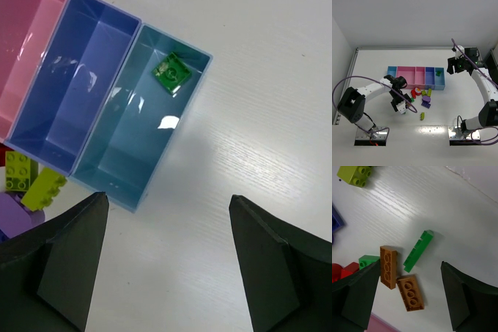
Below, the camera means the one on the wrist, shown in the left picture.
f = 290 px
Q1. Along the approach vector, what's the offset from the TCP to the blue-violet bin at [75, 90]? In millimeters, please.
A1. 211 mm

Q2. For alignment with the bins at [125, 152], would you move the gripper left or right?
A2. Left

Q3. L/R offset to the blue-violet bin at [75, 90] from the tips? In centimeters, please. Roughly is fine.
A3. 11 cm left

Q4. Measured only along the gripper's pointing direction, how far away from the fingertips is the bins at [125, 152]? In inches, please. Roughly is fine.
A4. 6 in

